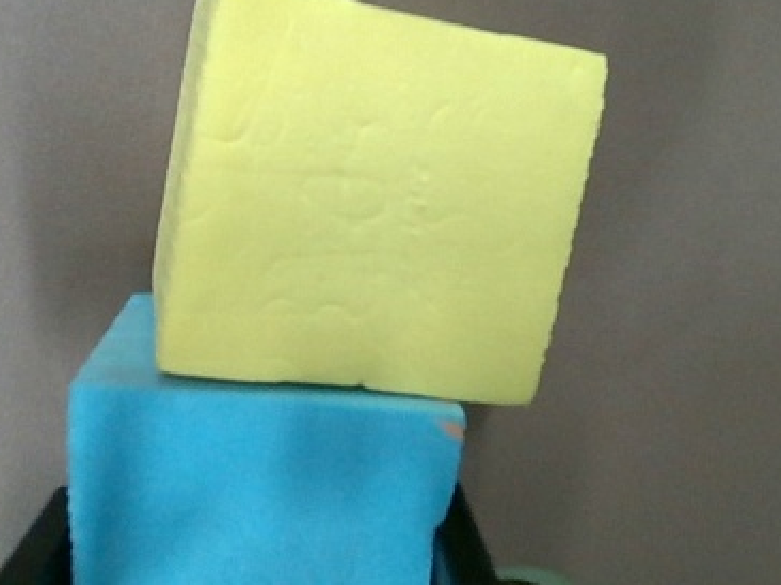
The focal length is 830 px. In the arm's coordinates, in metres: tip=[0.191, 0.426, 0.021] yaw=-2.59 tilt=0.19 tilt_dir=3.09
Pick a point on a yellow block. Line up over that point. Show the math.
Yellow block: pixel (372, 210)
Where the gripper would land: (259, 515)
Gap right in the picture: about 0.015 m
Gap up in the picture: about 0.068 m
Picture right, in the arm's axes = (cos(yaw), sin(yaw)) = (cos(-2.59), sin(-2.59)) = (-0.852, -0.524)
Picture up, in the arm's axes = (-sin(yaw), cos(yaw)) = (0.524, -0.852)
Move = gap right * picture right + gap up * picture up = 0.015 * (-0.852, -0.524) + 0.068 * (0.524, -0.852) = (0.023, -0.066) m
Goal = tip + move = (0.191, 0.426) + (0.023, -0.066) = (0.214, 0.360) m
Length of the move = sqrt(0.023^2 + (-0.066)^2) = 0.070 m
Lined up before moving (within 0.02 m)? 0.070 >= 0.02, so no
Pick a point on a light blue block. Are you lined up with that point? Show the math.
Light blue block: pixel (259, 564)
Where the gripper would land: (259, 515)
Gap right in the picture: about -0.004 m
Gap up in the picture: about 0.013 m (measured in the arm's xy plane; from this camera angle, the point appears below the landing spot)
Picture right, in the arm's axes = (cos(yaw), sin(yaw)) = (cos(-2.59), sin(-2.59)) = (-0.852, -0.524)
Picture up, in the arm's axes = (-sin(yaw), cos(yaw)) = (0.524, -0.852)
Move = gap right * picture right + gap up * picture up = -0.004 * (-0.852, -0.524) + 0.013 * (0.524, -0.852) = (0.010, -0.009) m
Goal = tip + move = (0.191, 0.426) + (0.010, -0.009) = (0.201, 0.417) m
Length of the move = sqrt(0.010^2 + (-0.009)^2) = 0.013 m
Lined up (within 0.02 m)? 0.013 < 0.02, so yes
